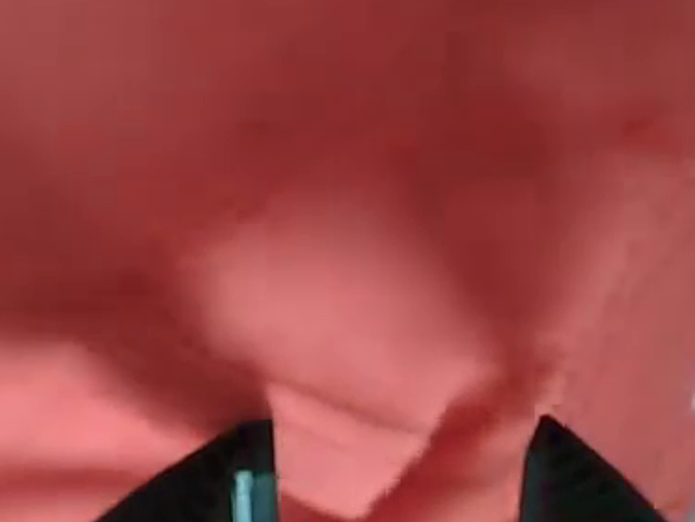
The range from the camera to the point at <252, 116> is 119mm.
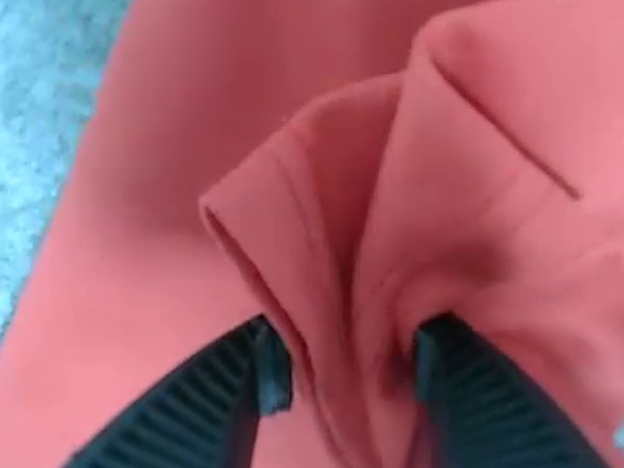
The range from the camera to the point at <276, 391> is 122mm.
